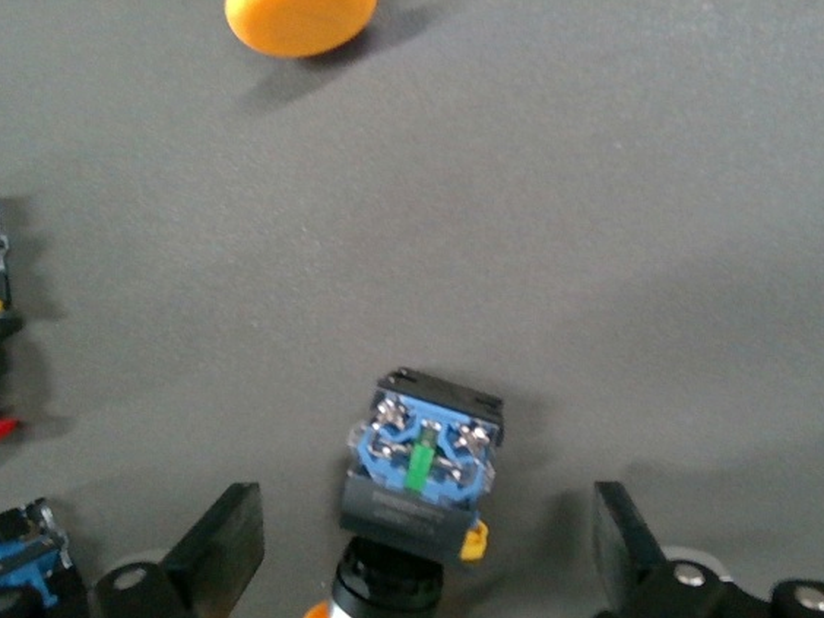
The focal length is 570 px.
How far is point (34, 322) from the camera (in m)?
0.179
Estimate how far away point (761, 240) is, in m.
0.151
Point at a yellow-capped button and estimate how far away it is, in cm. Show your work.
Position in the image: (298, 2)
Edge pixels: (225, 3), (376, 3)
Apparent size = 376 − 225 = 151 px
Physical size ≈ 3.6 cm
Depth = focal length × physical size / apparent size = 570 × 3.6 / 151 = 13.6 cm
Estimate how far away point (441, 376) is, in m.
0.164
